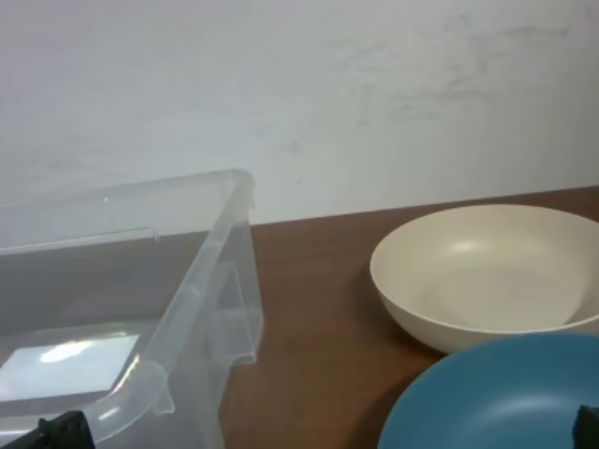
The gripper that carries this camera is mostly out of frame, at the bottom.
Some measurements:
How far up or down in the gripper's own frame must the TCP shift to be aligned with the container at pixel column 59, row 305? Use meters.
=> It's 0.156 meters down.
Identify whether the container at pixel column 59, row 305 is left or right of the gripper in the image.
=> For the container at pixel column 59, row 305, it's left.
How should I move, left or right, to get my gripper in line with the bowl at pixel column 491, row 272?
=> I'd say right.
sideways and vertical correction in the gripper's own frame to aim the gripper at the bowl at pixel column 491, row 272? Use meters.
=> It's 0.158 meters right and 0.124 meters down.
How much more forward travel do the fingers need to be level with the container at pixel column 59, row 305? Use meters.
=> Around 0.322 meters forward.
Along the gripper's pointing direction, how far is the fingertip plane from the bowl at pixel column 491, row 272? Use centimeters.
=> Approx. 33.5 centimeters.
